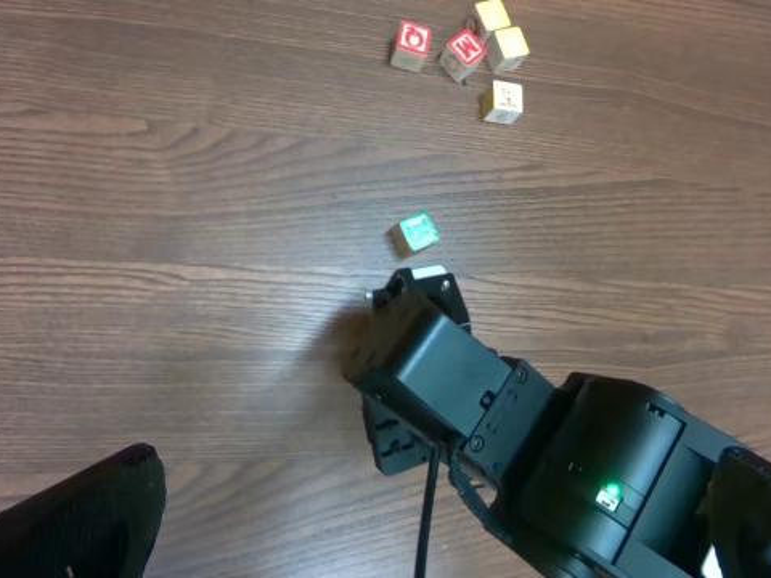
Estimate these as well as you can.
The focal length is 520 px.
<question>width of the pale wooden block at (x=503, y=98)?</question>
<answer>3.9 centimeters</answer>
